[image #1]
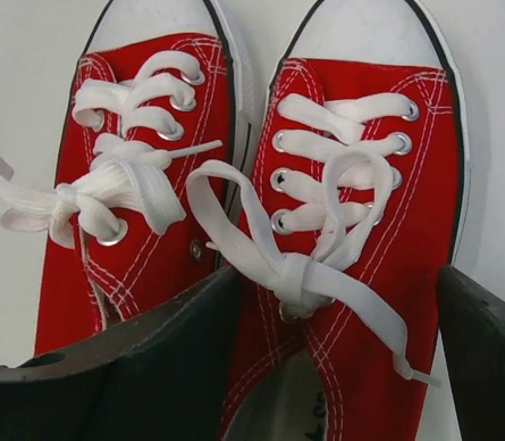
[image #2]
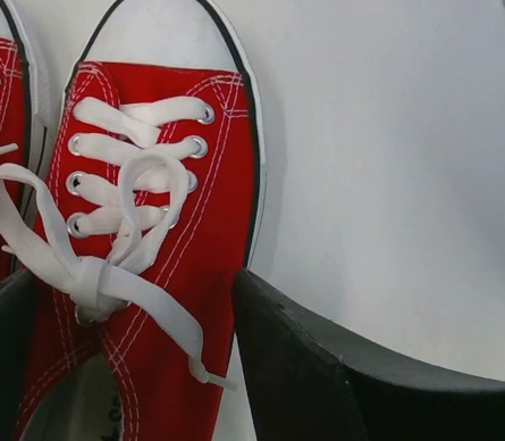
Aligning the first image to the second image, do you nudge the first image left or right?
Left.
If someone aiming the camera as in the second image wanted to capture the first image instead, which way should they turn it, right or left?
Left.
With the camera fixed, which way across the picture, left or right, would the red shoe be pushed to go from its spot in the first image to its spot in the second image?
Left.
